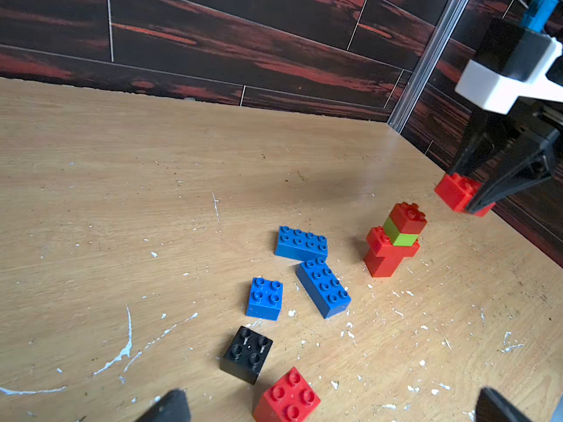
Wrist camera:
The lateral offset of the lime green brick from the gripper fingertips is 9.3 cm to the right.
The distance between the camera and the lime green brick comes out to 35.8 cm.
